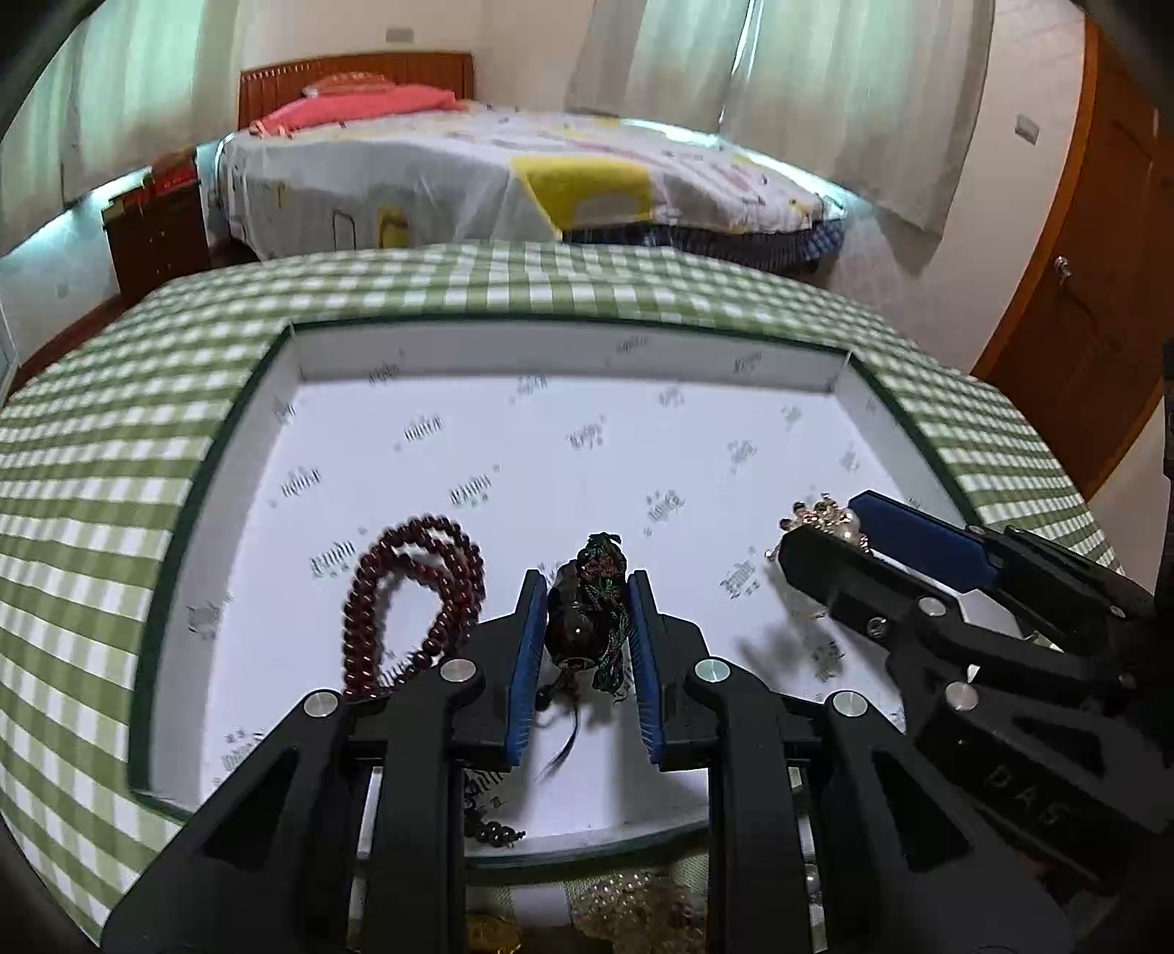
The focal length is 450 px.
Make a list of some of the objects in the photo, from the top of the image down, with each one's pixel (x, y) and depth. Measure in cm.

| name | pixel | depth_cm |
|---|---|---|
| bed | [478, 172] | 39.0 |
| dark red bead bracelet | [434, 552] | 14.0 |

